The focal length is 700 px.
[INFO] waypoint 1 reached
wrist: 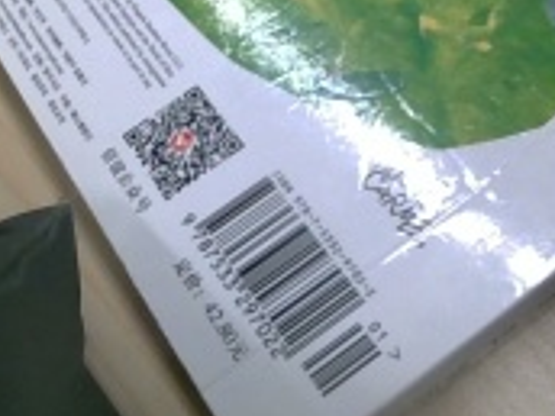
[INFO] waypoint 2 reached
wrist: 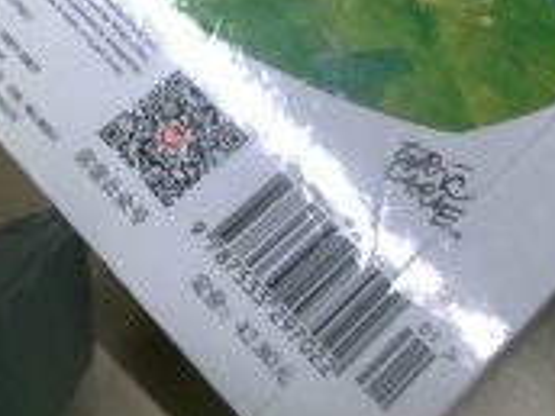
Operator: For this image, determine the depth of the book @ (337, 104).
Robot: About 3.9 inches from the camera.
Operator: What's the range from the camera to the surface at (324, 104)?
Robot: 3.9 inches, roughly.
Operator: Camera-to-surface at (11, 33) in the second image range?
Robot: Estimated at 4.0 inches.
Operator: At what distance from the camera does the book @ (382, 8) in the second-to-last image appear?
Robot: I'd estimate 4.6 inches.
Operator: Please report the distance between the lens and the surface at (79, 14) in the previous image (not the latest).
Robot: The depth is 5.2 inches.
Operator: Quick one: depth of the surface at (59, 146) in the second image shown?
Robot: 3.8 inches or so.
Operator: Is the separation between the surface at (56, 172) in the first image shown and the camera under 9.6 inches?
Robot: yep
